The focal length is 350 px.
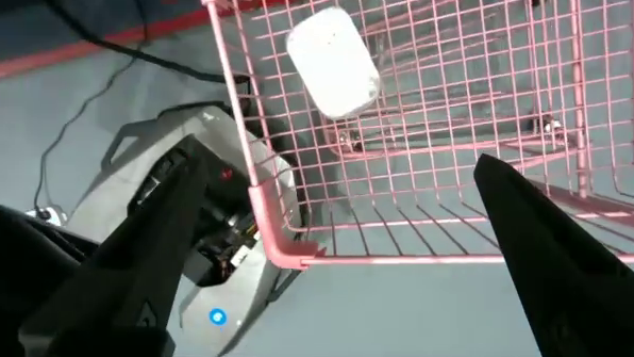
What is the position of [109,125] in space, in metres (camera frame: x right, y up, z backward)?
(-0.708, 0.180, -1.184)

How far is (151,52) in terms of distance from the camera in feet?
3.514

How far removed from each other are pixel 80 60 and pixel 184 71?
0.371m

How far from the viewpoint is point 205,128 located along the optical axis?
814 mm

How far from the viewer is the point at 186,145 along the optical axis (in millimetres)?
850

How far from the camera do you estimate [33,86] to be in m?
1.190

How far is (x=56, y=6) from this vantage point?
1.030m

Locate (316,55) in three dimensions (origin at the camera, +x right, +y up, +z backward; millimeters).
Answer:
(-2, 115, -335)

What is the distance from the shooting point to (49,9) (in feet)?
3.364

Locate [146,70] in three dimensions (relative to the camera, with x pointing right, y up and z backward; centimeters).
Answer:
(-53.4, 33.4, -108.9)

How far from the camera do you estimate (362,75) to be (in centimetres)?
33.2

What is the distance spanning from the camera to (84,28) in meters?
1.042

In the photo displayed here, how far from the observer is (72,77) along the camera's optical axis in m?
1.141
